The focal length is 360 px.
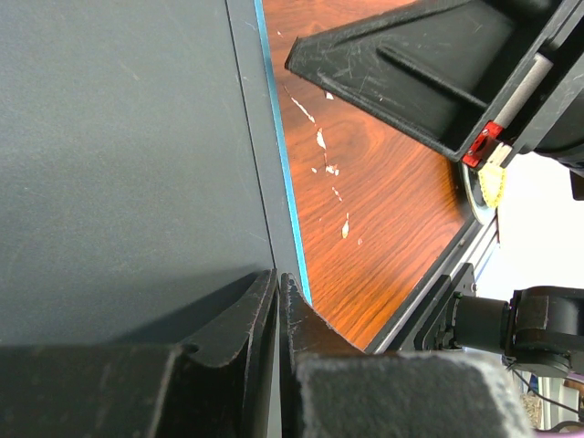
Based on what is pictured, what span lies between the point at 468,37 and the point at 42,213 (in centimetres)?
15.7

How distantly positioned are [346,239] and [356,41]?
15.8 centimetres

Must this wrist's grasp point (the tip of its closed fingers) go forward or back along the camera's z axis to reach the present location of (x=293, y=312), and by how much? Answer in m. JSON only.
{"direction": "back", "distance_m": 0.050}

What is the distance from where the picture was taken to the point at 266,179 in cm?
15.0

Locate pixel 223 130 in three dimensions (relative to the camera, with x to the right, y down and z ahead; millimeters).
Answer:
(-28, -34, 132)

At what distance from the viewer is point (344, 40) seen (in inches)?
5.45

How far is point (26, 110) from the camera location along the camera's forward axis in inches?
3.40

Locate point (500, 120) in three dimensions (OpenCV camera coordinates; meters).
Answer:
(0.082, -0.041, 0.143)

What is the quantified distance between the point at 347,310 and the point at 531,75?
0.632 ft

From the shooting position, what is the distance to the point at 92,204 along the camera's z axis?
9.8 centimetres

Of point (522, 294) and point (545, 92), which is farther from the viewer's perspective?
point (522, 294)

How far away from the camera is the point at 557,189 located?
577 mm

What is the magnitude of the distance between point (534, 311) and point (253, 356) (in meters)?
0.389

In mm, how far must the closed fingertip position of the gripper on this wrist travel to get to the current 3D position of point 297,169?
100

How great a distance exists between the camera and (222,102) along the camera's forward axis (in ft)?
0.433

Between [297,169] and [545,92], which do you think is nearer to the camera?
[545,92]

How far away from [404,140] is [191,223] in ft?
0.916

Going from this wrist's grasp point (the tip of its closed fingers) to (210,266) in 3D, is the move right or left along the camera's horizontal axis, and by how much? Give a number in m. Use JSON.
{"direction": "left", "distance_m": 0.023}

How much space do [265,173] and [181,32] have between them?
59 mm

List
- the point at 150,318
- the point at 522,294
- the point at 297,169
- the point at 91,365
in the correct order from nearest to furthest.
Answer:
the point at 91,365 → the point at 150,318 → the point at 297,169 → the point at 522,294

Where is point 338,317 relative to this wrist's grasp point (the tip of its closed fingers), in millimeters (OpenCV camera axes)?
(38, 46, 116)

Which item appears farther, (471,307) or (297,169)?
(471,307)

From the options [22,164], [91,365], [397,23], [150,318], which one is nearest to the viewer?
[91,365]

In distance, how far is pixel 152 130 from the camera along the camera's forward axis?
0.112 m

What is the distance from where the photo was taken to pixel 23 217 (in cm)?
8.6

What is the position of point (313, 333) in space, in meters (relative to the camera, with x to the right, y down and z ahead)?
(0.004, 0.026, 0.084)

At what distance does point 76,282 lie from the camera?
0.095 m
